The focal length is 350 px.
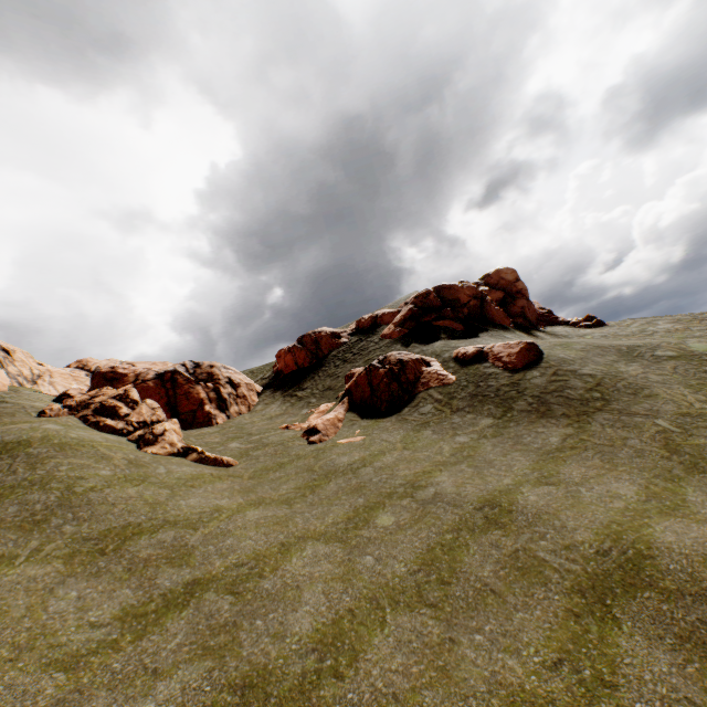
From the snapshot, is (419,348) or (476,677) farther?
(419,348)

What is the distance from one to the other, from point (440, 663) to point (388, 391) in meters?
15.8

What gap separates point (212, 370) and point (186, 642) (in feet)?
79.6

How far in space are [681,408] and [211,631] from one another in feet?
58.5

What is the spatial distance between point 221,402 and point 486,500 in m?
22.2

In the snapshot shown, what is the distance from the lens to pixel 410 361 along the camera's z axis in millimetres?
23375

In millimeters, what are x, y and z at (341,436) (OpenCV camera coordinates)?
(-639, 4593, 19469)

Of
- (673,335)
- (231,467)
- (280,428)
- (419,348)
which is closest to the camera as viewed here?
(231,467)

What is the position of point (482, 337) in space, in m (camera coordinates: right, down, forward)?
(9.82, -1.22, 26.98)

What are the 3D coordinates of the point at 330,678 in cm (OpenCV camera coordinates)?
(-40, 573, 622)

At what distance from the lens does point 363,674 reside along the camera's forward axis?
6250 mm

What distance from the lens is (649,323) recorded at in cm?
3397

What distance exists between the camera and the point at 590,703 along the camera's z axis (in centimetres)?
539

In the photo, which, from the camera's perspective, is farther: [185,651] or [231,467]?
[231,467]

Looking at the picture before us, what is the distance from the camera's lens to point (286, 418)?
25.4m

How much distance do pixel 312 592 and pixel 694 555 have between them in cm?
805

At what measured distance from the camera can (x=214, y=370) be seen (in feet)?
96.7

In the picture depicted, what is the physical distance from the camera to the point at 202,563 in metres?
9.30

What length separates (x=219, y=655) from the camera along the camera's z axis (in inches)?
267

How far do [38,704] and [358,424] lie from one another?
619 inches

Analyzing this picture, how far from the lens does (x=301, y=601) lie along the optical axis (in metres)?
7.92

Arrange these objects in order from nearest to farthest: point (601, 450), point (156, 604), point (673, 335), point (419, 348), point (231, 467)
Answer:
point (156, 604) < point (601, 450) < point (231, 467) < point (419, 348) < point (673, 335)

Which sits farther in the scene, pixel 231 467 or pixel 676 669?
pixel 231 467
